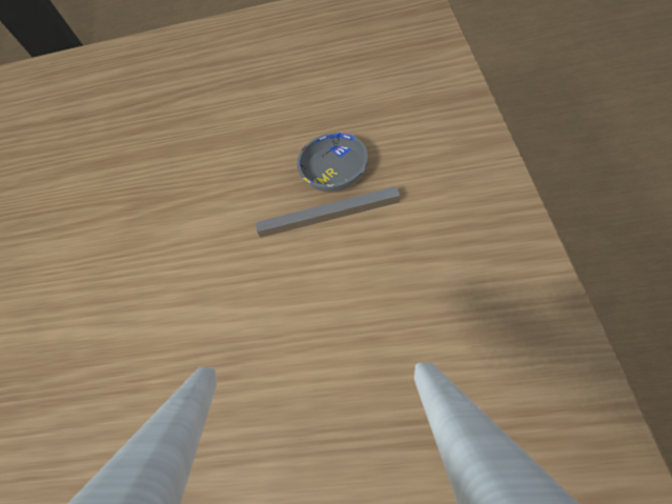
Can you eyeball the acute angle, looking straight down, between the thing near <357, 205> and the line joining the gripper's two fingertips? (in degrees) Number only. 9
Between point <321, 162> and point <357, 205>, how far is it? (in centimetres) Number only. 6
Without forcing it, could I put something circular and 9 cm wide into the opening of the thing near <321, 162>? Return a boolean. false
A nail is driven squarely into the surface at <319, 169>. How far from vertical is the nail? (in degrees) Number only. 0
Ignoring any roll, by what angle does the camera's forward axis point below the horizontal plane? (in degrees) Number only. 60
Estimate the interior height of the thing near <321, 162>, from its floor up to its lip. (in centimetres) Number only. 1
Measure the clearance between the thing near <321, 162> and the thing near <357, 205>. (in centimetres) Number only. 1
